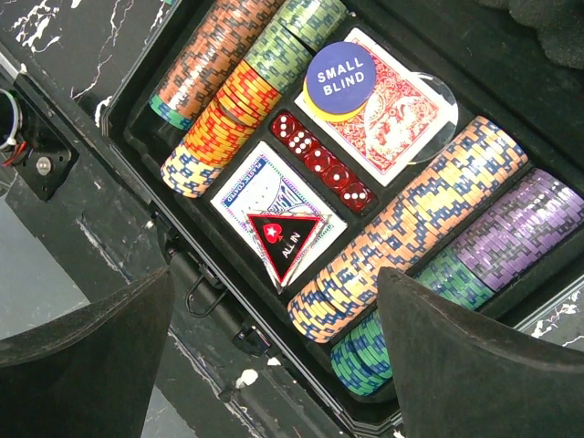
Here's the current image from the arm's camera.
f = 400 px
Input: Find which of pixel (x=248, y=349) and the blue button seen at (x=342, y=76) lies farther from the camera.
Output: Farther: pixel (x=248, y=349)
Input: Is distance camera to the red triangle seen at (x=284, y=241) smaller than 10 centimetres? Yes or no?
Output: no
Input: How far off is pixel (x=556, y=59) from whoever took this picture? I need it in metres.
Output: Around 0.201 metres.
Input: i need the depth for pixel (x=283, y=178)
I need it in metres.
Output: Pixel (x=283, y=178) sits about 0.292 metres away.
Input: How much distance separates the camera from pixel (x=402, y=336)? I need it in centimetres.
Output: About 11.7 centimetres from the camera.
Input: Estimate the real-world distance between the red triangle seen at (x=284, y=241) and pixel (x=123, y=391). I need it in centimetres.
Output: The distance is about 19.5 centimetres.
